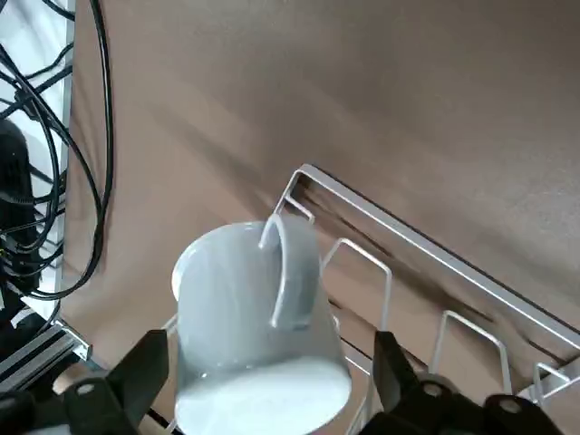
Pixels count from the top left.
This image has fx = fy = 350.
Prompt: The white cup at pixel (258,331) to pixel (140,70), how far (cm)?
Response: 24.5 cm

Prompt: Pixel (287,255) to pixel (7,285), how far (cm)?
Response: 50.8 cm

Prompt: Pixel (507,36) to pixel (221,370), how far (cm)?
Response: 19.9 cm

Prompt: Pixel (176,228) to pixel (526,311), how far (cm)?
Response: 28.6 cm

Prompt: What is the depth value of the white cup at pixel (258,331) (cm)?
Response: 11.5 cm

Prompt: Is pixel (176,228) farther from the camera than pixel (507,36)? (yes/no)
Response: yes

